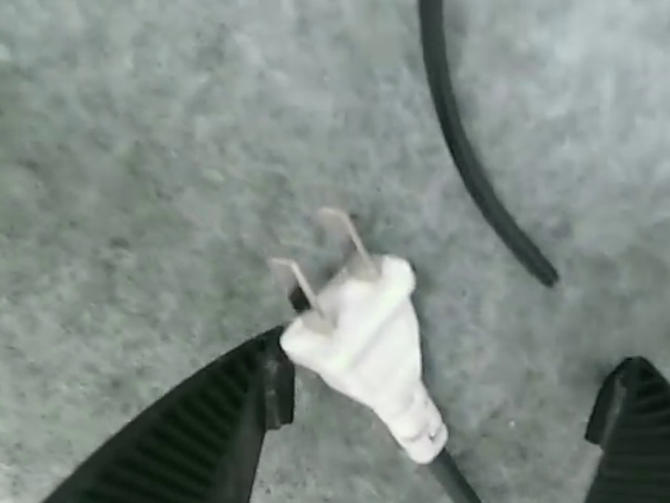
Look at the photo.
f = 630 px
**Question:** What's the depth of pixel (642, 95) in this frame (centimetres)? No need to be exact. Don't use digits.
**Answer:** ten centimetres

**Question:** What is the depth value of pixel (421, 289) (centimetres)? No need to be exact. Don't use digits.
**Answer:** twelve centimetres

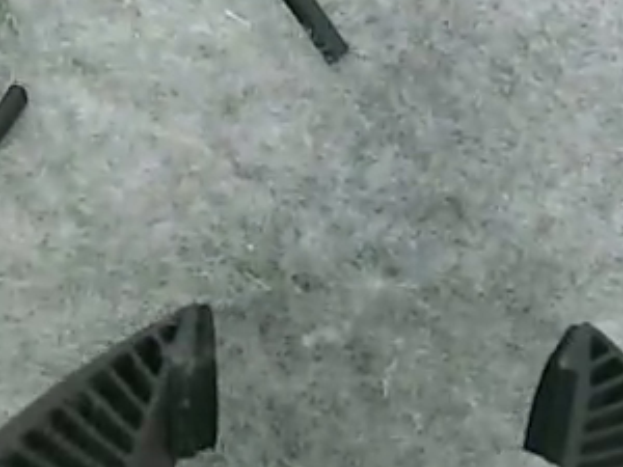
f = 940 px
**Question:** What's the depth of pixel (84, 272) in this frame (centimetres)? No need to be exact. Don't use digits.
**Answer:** sixteen centimetres

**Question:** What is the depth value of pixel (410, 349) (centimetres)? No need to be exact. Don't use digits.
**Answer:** seventeen centimetres

